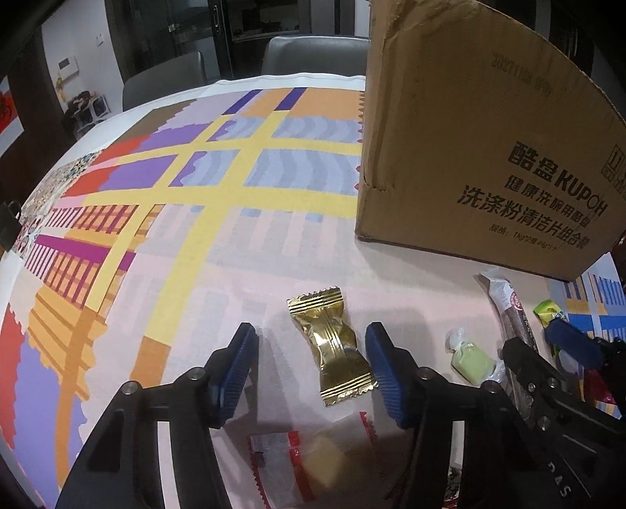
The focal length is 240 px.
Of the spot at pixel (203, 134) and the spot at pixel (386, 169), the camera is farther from the spot at pixel (203, 134).
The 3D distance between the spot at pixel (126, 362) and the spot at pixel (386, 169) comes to 190 millimeters.
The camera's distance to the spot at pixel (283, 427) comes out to 99 millimeters.
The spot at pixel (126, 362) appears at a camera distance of 114 millimeters.
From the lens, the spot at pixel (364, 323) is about 127 millimeters away.
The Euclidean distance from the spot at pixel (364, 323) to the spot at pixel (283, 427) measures 70 millimeters.
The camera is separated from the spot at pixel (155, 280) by 146 millimeters.
